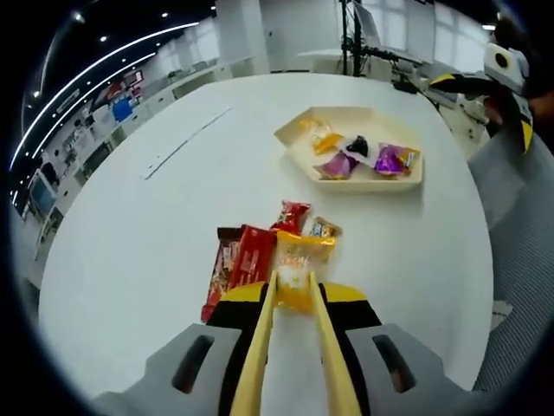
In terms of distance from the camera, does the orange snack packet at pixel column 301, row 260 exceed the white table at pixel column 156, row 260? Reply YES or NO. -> NO
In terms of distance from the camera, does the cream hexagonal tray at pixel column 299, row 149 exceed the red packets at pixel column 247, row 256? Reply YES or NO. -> YES
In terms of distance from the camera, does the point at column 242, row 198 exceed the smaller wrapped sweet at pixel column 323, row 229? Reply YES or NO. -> YES
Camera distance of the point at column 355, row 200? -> The depth is 19.5cm.
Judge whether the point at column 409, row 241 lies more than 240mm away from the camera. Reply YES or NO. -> NO
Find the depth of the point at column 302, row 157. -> 24.3cm or so.
